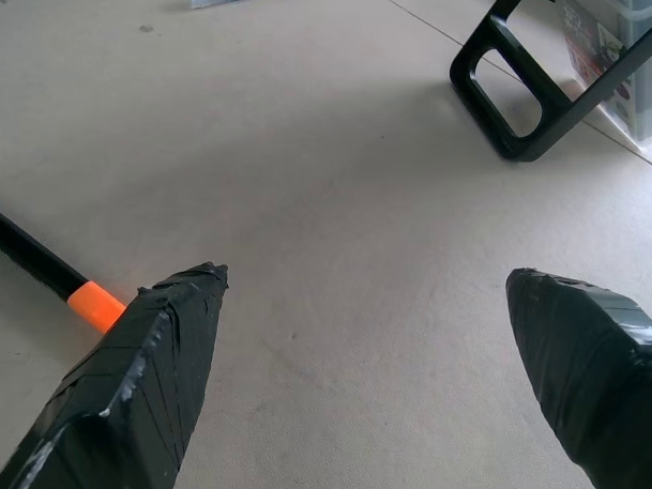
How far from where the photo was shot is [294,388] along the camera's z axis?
136mm

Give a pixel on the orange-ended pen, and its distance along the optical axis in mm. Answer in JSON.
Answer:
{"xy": [42, 271], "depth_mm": 143}

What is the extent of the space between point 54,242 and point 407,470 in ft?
0.48

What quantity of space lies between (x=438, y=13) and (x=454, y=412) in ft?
0.90

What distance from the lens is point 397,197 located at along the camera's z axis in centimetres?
19.2

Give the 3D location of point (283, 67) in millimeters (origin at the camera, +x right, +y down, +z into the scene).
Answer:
(-24, -100, 237)

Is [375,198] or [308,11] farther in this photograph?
[308,11]

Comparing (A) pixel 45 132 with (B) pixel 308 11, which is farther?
(B) pixel 308 11

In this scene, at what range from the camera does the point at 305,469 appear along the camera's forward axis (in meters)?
0.12

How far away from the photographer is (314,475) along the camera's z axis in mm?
122

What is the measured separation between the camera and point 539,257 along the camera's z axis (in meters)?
0.18

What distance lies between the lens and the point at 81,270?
5.88 inches

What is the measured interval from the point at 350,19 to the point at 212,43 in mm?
96

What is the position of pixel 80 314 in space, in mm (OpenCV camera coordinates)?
(-80, 23, 135)

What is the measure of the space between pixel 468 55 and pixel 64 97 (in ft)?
0.69

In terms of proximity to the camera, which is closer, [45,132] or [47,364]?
[47,364]

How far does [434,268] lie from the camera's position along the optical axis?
171 millimetres

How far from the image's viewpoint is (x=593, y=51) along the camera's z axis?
206 mm
